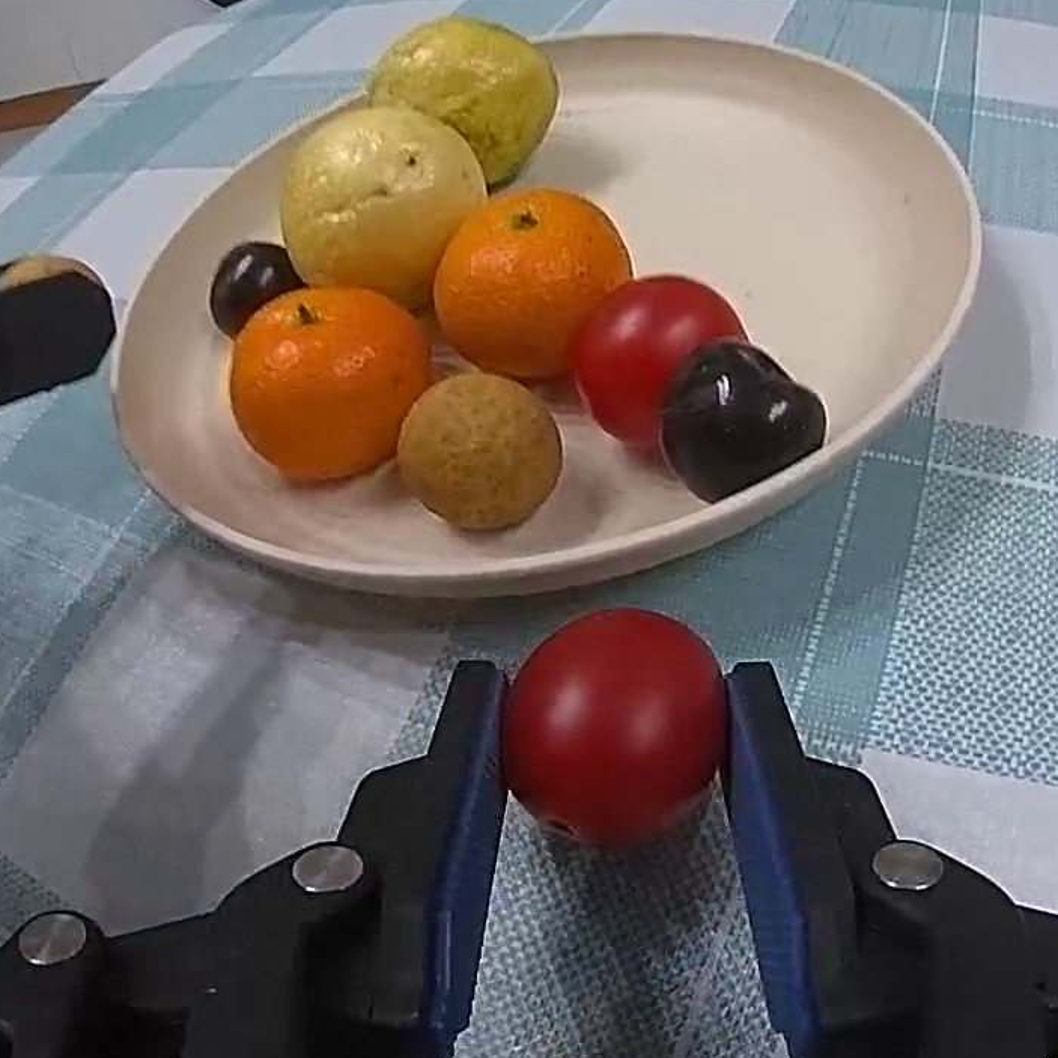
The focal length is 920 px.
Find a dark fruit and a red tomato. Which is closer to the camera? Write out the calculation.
Dark fruit: at (738, 417), depth ≈ 13.9 cm
Red tomato: at (613, 717), depth ≈ 10.9 cm
Depths: 10.9 < 13.9
Answer: red tomato
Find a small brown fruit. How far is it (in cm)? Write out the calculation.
Location: (479, 444)
Edges: (423, 395), (538, 509)
Span in the image = √((538 - 423)² + (509 - 395)²) = 162 px
Physical span ≈ 2.9 cm
Distance = focal length · physical span / span in the image = 920 · 2.9 / 162 = 16.5 cm
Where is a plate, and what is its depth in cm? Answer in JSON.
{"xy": [763, 173], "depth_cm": 23.1}
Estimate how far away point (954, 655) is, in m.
0.144
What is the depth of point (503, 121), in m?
0.224
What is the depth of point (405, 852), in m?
0.085
